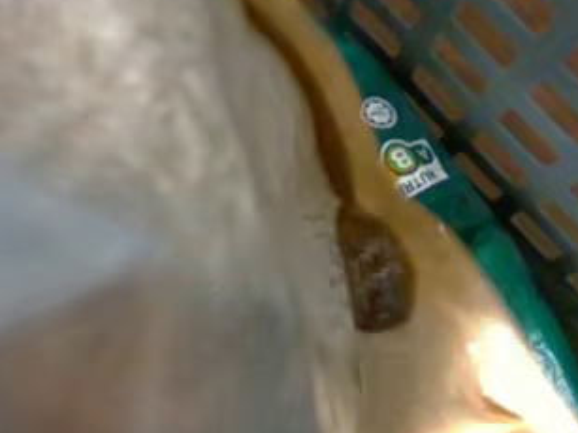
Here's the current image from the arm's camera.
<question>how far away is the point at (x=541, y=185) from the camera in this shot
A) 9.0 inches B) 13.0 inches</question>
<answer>A) 9.0 inches</answer>
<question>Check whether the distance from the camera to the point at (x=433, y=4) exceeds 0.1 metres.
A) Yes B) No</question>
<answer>A) Yes</answer>
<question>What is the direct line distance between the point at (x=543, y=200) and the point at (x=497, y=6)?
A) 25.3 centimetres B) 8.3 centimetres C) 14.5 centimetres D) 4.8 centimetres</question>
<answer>B) 8.3 centimetres</answer>
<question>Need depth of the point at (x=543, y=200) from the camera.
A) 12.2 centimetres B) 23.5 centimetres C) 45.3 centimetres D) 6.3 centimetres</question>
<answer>B) 23.5 centimetres</answer>
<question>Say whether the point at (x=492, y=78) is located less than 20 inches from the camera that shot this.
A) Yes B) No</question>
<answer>A) Yes</answer>
